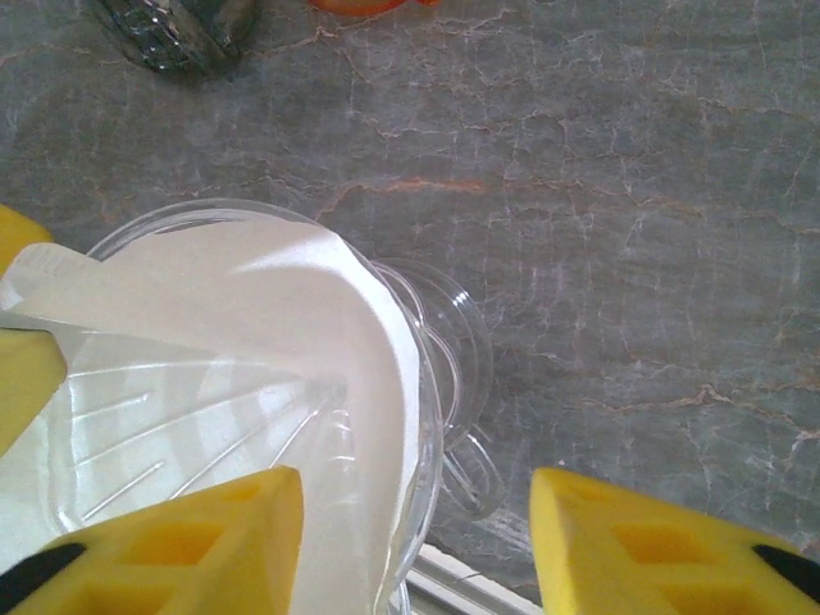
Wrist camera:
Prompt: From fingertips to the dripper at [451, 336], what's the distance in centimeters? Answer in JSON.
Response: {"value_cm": 18}

